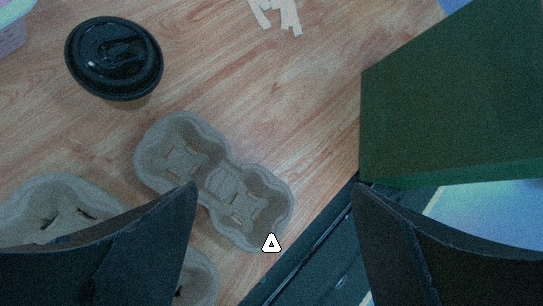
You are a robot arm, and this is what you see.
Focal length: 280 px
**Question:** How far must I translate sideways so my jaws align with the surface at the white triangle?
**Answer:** Left 5mm

